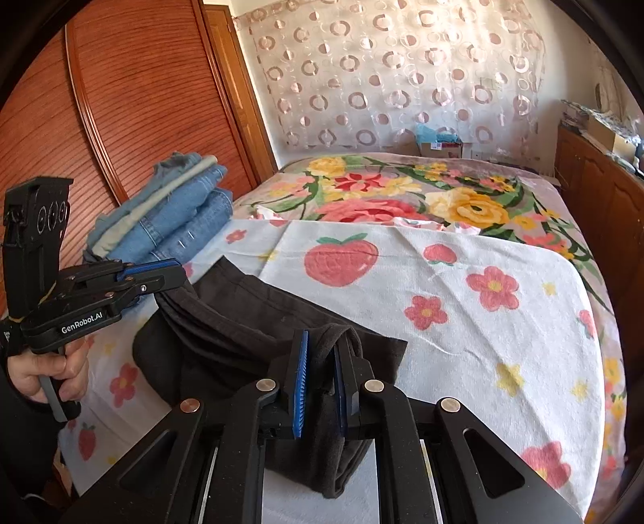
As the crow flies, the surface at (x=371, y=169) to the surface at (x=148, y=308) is 1.086 metres.
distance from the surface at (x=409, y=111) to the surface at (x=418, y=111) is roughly 0.073 metres
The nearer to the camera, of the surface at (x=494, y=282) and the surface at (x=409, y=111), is the surface at (x=494, y=282).
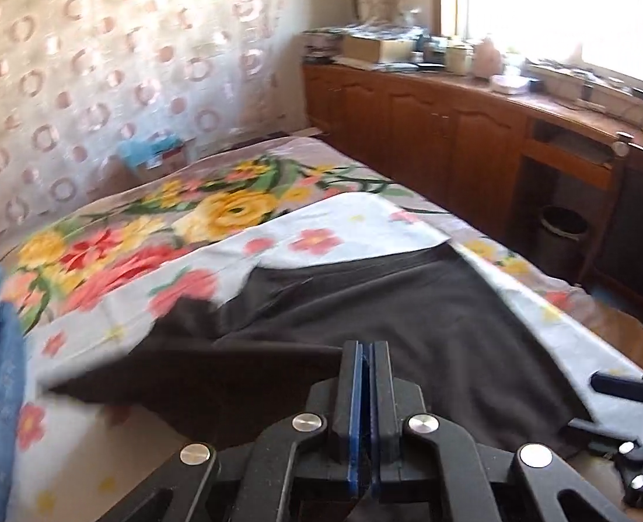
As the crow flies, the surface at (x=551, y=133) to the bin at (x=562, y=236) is 0.470 metres.
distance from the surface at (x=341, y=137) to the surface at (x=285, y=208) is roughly 1.161 metres
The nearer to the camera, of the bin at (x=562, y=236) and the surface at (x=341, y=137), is the bin at (x=562, y=236).
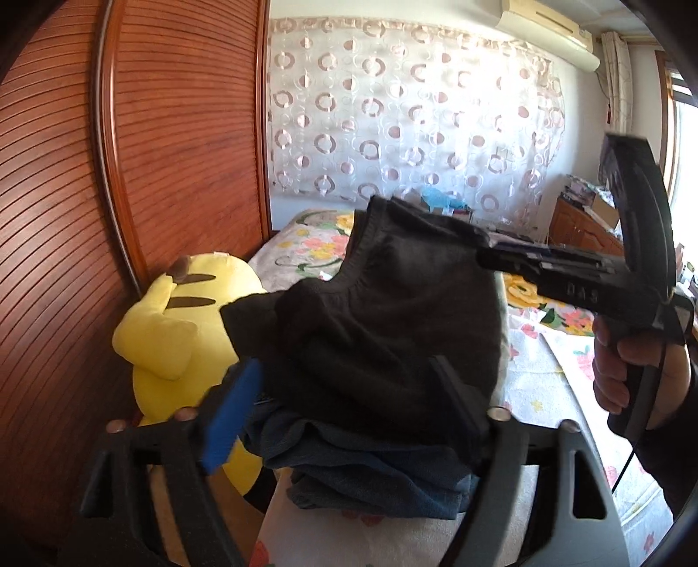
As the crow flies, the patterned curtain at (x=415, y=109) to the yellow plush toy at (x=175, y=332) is 1.908 metres.
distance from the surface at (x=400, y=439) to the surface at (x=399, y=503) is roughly 0.044 metres
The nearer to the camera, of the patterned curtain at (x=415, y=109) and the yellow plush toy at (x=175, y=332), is the yellow plush toy.
